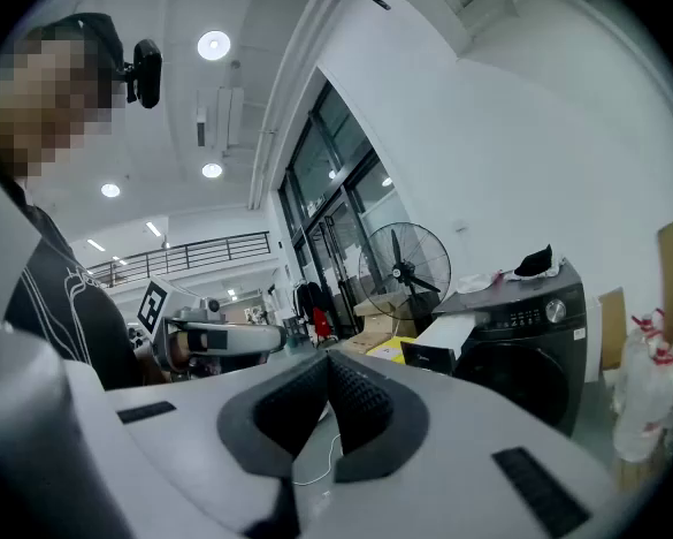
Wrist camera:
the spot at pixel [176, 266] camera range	423.6 cm
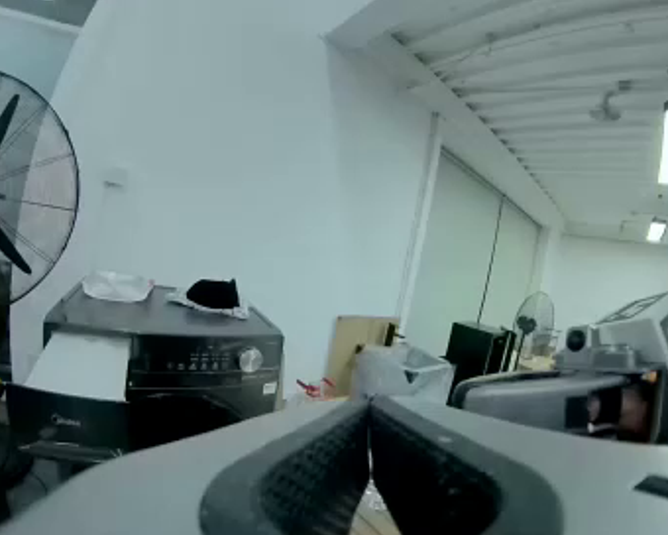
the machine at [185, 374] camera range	68.1 cm
